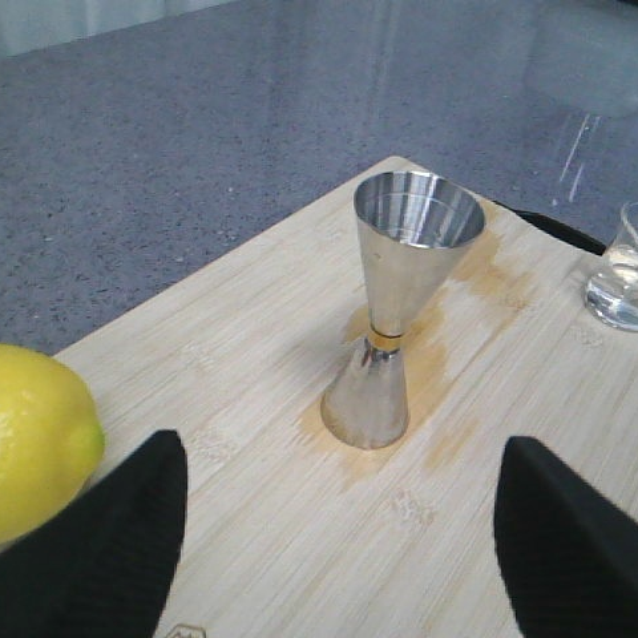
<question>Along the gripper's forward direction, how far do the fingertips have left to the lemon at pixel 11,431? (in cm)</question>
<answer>approx. 8.0 cm</answer>
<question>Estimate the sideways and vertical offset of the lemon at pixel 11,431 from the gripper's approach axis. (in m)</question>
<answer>left 0.102 m; down 0.040 m</answer>
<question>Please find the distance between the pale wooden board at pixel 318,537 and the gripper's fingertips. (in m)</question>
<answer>approx. 0.151 m</answer>
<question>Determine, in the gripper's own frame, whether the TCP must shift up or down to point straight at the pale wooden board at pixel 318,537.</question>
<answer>down</answer>
